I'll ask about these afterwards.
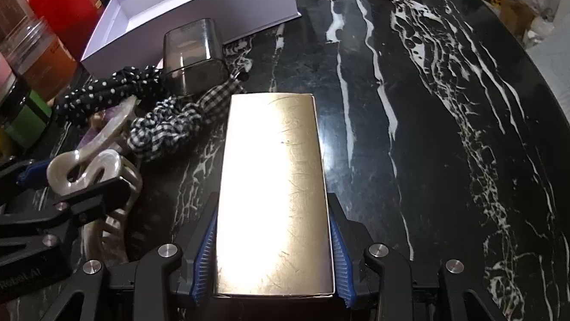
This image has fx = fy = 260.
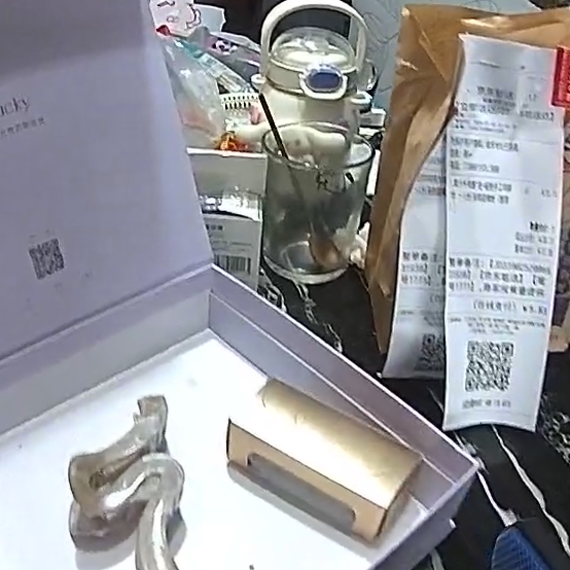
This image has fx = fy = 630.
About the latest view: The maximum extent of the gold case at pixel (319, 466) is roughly 10.1 cm.
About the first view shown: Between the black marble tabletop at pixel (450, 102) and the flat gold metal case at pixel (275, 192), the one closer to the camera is the flat gold metal case.
